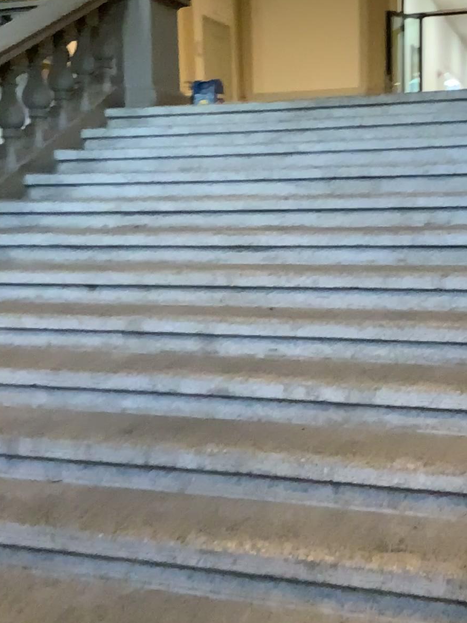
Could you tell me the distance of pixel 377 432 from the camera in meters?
2.76

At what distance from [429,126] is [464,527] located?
301cm

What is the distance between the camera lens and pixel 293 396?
3.00 metres

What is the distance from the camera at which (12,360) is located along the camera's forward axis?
11.5 ft

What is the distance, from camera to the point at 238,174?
4847mm

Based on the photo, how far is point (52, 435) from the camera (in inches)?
120

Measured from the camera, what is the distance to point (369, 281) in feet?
11.5

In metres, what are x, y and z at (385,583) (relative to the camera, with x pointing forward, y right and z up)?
(2.21, 0.39, -0.69)

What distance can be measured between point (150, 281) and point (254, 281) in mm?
498

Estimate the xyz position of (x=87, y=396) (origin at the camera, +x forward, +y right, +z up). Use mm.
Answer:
(3234, -543, -315)

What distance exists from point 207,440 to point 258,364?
44 cm

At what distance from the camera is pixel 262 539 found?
95.2 inches

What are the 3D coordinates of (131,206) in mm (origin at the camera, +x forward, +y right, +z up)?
(4694, -563, 584)

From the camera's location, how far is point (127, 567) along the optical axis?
2.50 m

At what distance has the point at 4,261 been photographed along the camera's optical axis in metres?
4.33
